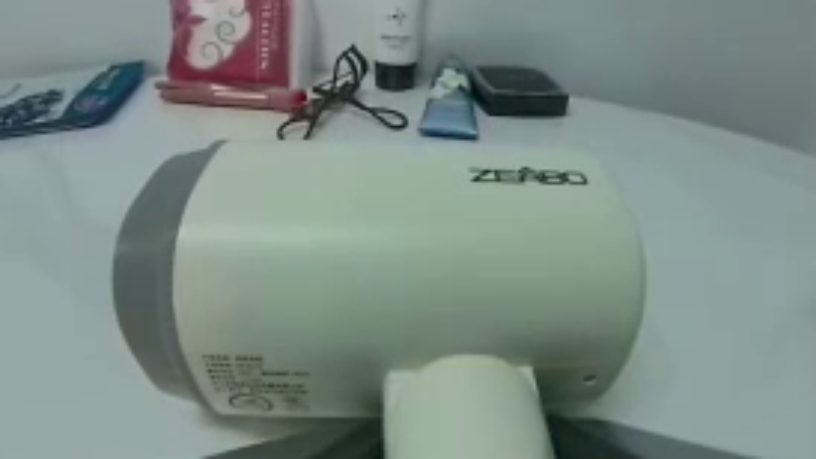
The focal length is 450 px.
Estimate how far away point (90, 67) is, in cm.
31.7
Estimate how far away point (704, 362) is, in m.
0.154
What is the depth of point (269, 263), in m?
0.090
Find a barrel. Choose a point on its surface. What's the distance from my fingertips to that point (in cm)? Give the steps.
Where the fingertips would meet: at (488, 411), depth: about 11.0 cm
Barrel: at (397, 281), depth: about 9.4 cm
Forward = object depth - fingertip depth = 9.4 - 11.0 = -1.6 cm
Right of the fingertips: about -2.1 cm
Down from the fingertips: about -3.7 cm
Total distance = sqrt(forward^2 + right^2 + down^2) = sqrt((-1.6)^2 + (-2.1)^2 + (-3.7)^2) = 4.5 cm
